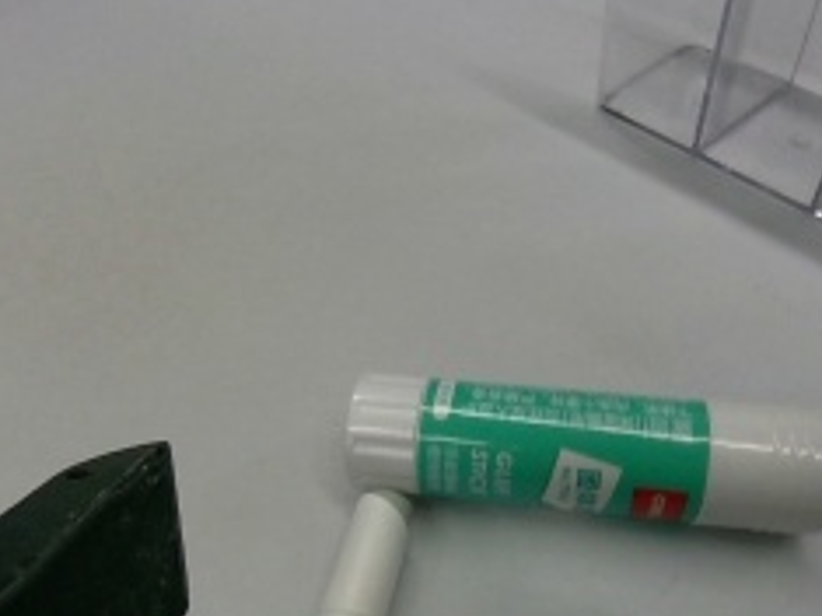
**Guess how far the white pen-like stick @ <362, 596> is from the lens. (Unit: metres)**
0.144 m

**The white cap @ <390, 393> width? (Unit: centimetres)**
1.4 cm

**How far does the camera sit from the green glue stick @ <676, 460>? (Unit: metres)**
0.147 m

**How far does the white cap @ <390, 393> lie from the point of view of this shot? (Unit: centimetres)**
15.6 cm

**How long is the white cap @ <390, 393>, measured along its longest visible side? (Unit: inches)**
0.9 in

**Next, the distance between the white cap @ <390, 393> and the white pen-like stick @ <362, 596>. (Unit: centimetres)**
4.1 cm

